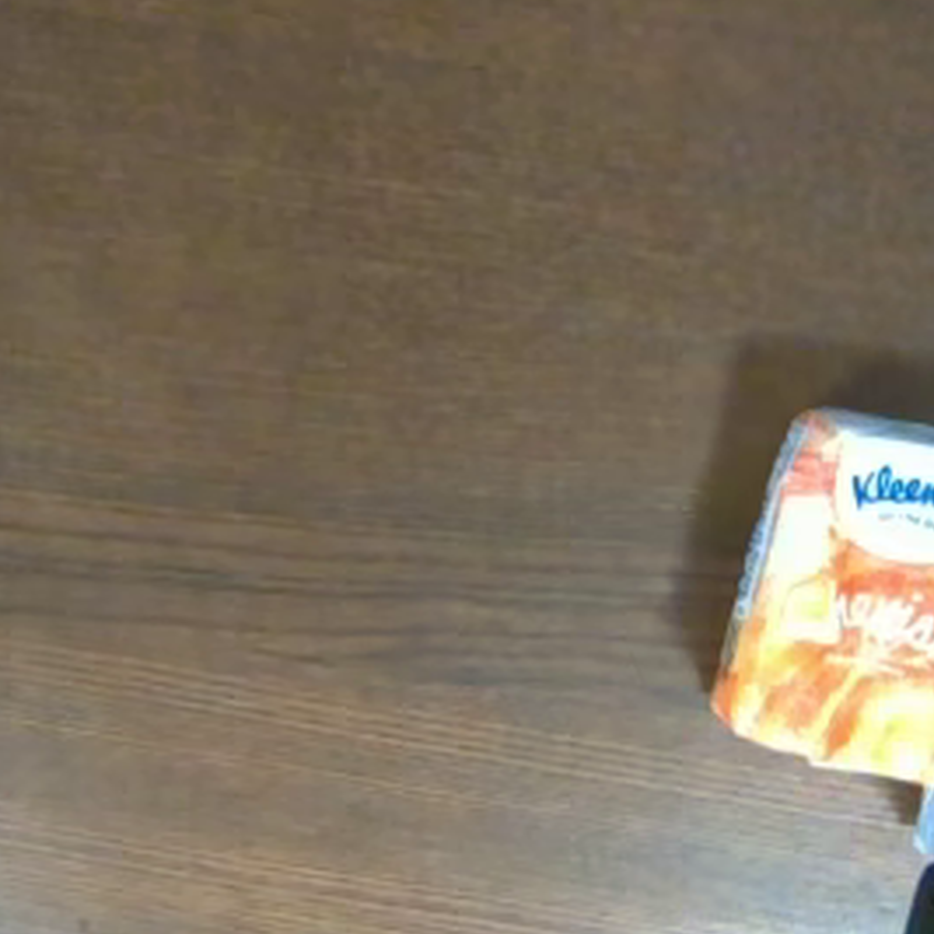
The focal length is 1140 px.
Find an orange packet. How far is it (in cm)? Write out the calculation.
Pixel: (900, 526)
Edge pixels: (823, 762), (933, 430)
Size in the image = √((933 − 823)² + (762 − 430)²) = 350 px
Real size ≈ 7.7 cm
Distance = focal length × real size / size in the image = 1140 × 7.7 / 350 = 25.1 cm
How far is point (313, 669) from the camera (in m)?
0.287
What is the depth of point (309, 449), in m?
0.277
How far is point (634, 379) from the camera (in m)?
0.268
